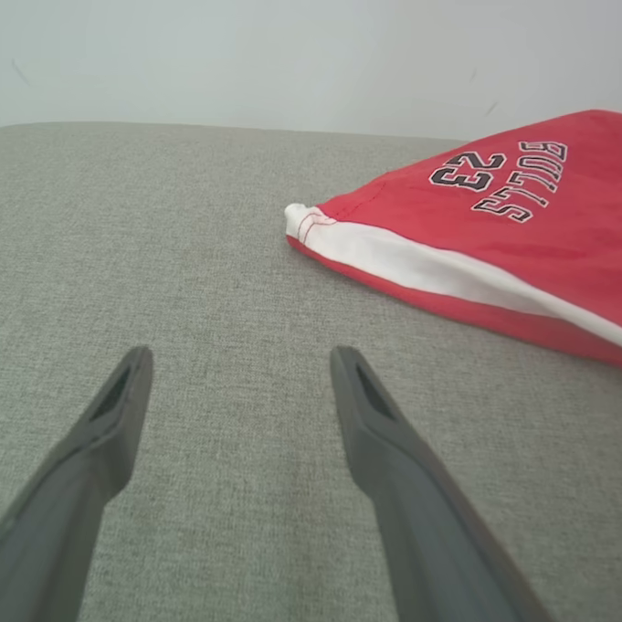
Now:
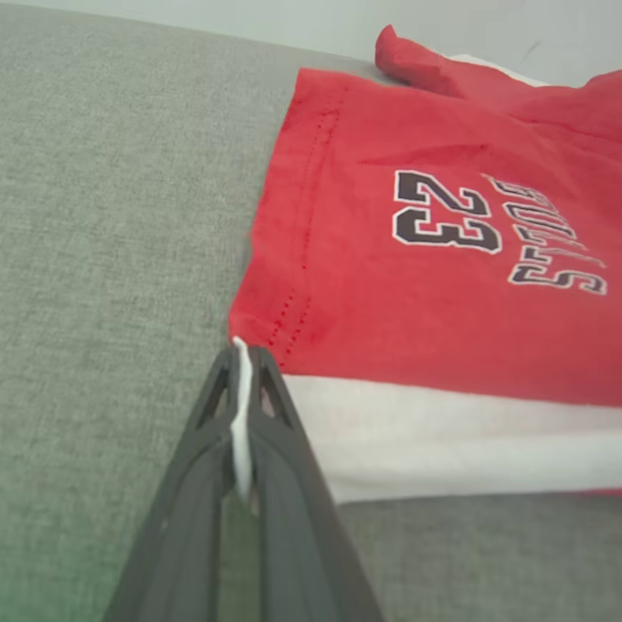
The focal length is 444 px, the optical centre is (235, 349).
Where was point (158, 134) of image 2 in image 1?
[204, 196]
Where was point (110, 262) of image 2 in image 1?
[184, 262]
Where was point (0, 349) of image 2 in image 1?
[132, 303]
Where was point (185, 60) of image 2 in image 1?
[217, 150]
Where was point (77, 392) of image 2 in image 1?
[173, 319]
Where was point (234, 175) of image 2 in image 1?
[250, 214]
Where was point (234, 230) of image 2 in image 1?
[251, 242]
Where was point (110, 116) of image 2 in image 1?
[174, 188]
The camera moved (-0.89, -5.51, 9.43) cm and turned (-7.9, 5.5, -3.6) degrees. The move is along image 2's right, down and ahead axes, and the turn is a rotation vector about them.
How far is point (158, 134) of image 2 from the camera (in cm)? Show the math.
Same point in image 1: (204, 196)
Lens distortion: small
With the camera's turn undone = (204, 196) rotated by (7.9, -5.5, 3.6) degrees = (170, 118)
Shift in y = 118 - 134 = -16 px
Pixels from centre = 118 - 349 = -231 px
Depth = (focal length * move down - pixels from centre * move ahead) / shift = (444 * (-5.51) - (-231) * 9.43) / (-16) = (-2446.44 - (-2178.33)) / (-16) = -268.11 / (-16) = 16.8 cm
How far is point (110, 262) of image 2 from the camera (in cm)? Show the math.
Same point in image 1: (184, 262)
Lens distortion: small
With the camera's turn undone = (184, 262) rotated by (7.9, -5.5, 3.6) degrees = (145, 190)
Shift in y = 190 - 262 = -72 px
Pixels from centre = 190 - 349 = -159 px
Depth = (focal length * move down - pixels from centre * move ahead) / shift = (444 * (-5.51) - (-159) * 9.43) / (-72) = (-2446.44 - (-1499.37)) / (-72) = -947.07 / (-72) = 13.2 cm
